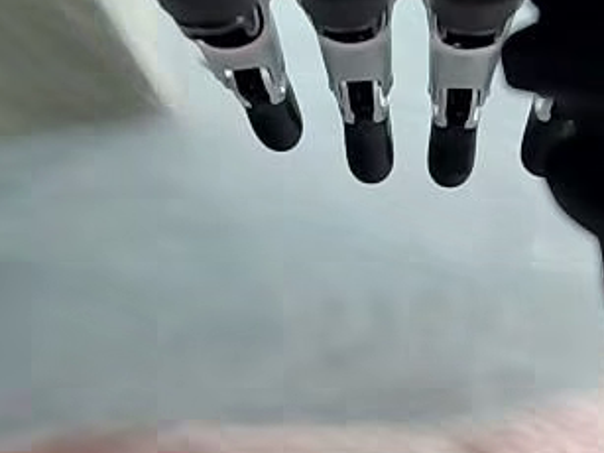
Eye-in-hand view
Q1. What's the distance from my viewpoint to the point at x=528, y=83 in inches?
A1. ~2.6 inches

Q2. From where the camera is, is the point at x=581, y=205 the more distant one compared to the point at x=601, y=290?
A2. No

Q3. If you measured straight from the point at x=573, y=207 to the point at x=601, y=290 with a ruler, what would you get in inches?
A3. ~7.4 inches

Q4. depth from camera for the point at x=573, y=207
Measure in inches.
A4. ~2.7 inches

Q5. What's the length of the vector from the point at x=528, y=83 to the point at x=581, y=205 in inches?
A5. ~0.6 inches

